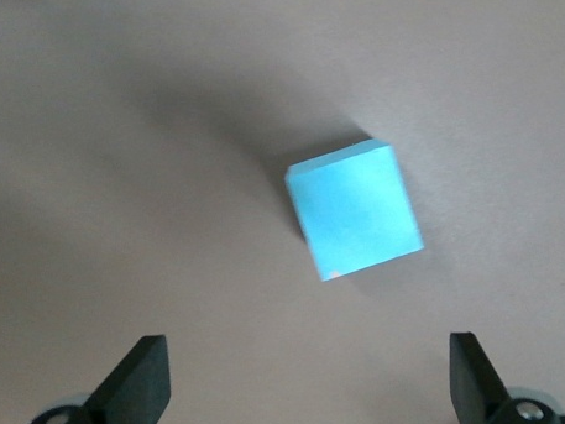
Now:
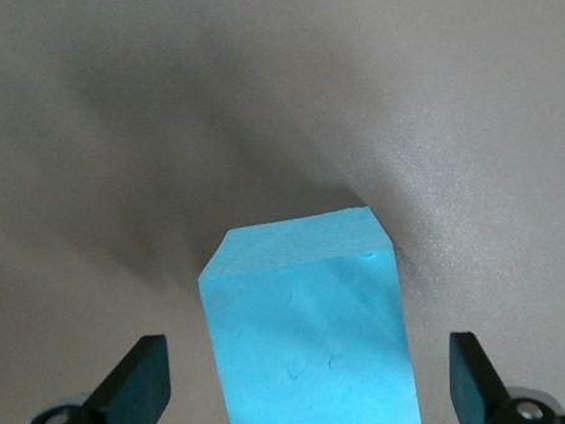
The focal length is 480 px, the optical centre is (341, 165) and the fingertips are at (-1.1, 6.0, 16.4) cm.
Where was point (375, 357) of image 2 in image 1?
[390, 211]
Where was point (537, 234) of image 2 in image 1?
[484, 140]
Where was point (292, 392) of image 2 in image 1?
[346, 237]
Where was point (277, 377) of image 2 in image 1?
[337, 229]
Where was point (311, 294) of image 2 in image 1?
[351, 180]
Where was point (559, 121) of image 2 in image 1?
[487, 66]
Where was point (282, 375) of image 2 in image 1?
[339, 228]
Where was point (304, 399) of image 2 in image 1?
[353, 240]
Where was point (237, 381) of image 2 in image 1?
[315, 234]
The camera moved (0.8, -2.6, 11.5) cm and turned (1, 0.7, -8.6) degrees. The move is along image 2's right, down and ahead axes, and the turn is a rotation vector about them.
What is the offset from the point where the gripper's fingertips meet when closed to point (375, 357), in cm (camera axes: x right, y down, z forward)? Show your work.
In image 1: (390, 211)
Lens distortion: small
With the camera's turn undone = (390, 211) rotated by (-1, -0.7, 8.6) degrees = (376, 226)
Parallax in y = 226 - 357 = -131 px
Pixels from centre = 226 - 165 = 61 px
Depth = (focal length * move down - pixels from centre * move ahead) / parallax = (480 * (-2.6) - 61 * 11.5) / (-131) = (-1248 - 701.5) / (-131) = -1949.5 / (-131) = 14.9 cm
Right of the camera = (x - centre x) * depth / focal length = (375 - 341) * 14.9 / 480 = 1.1 cm
Down from the camera = (y - centre y) * depth / focal length = (357 - 165) * 14.9 / 480 = 6.0 cm
Offset = (right, down, depth) - fingertips = (1.1, 6.0, 14.9) - (-1.1, 6.0, 16.4) = (2.2, 0.0, -1.5) cm
Between the fingers? maybe
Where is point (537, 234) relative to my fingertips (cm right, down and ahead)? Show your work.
In image 1: (484, 140)
Lens distortion: small
With the camera's turn undone = (484, 140) rotated by (-1, -0.7, 8.6) degrees = (479, 170)
Parallax in y = 170 - 234 = -64 px
Pixels from centre = 170 - 165 = 5 px
Depth = (focal length * move down - pixels from centre * move ahead) / parallax = (480 * (-2.6) - 5 * 11.5) / (-64) = (-1248 - 57.5) / (-64) = -1305.5 / (-64) = 20.4 cm
Right of the camera = (x - centre x) * depth / focal length = (537 - 341) * 20.4 / 480 = 8.3 cm
Down from the camera = (y - centre y) * depth / focal length = (234 - 165) * 20.4 / 480 = 2.9 cm
Offset = (right, down, depth) - fingertips = (8.3, 2.9, 20.4) - (-1.1, 6.0, 16.4) = (9.4, -3.1, 4.0) cm
Between the fingers? no
